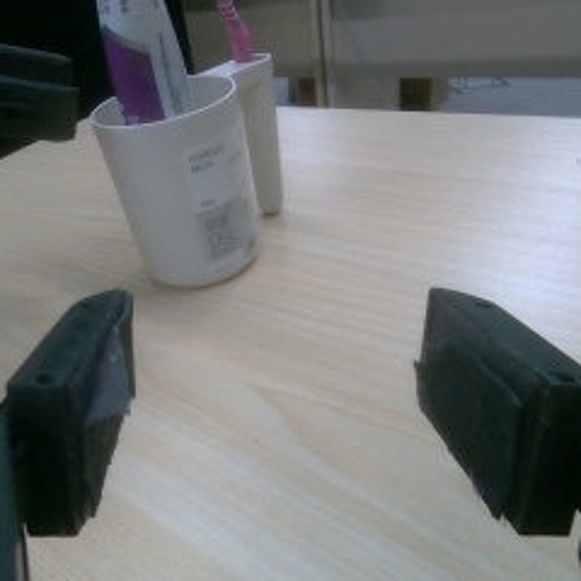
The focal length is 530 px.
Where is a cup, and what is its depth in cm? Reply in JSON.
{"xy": [177, 160], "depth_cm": 24.6}
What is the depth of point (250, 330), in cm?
25.9
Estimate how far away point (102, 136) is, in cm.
25.4
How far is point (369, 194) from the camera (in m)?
0.349
